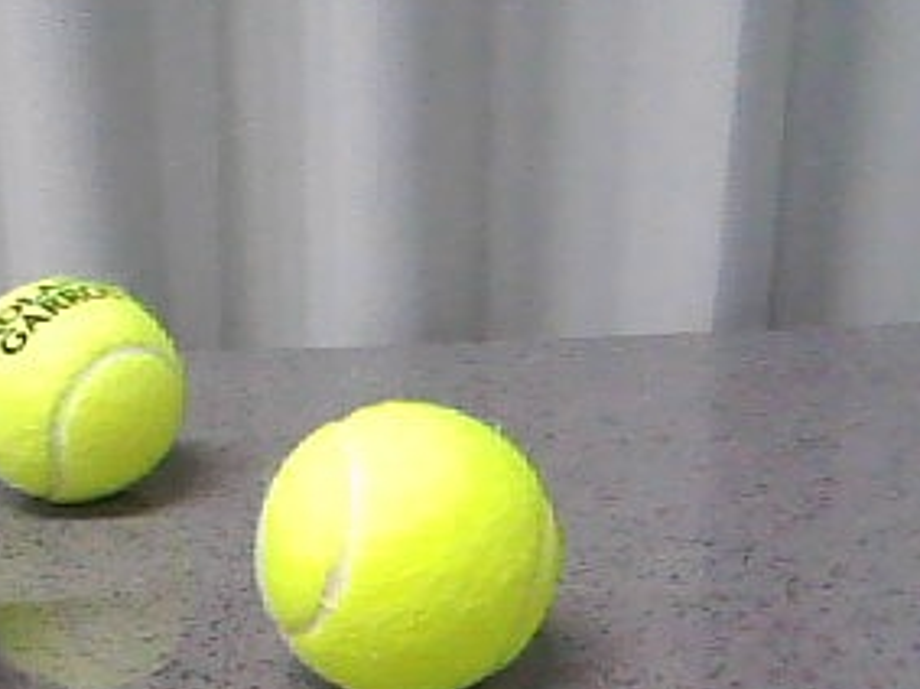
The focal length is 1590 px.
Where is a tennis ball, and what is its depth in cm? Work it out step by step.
Location: (411, 547)
Opposite edges: (258, 552), (560, 552)
Size in the image = 560 - 258 = 302 px
Physical size ~ 6.5 cm
Depth = focal length * physical size / size in the image = 1590 * 6.5 / 302 = 34.2 cm
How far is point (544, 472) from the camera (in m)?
0.493
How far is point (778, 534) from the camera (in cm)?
43.5
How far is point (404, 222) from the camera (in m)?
0.636
